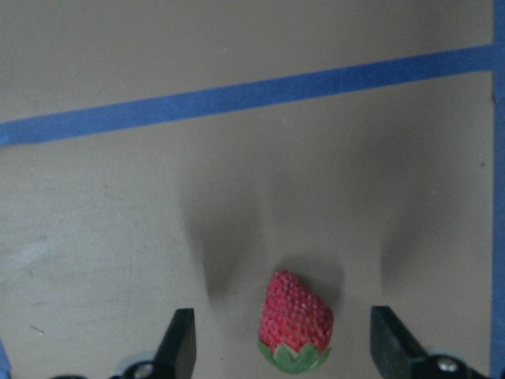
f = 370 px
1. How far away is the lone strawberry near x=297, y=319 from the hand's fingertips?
0.016 metres
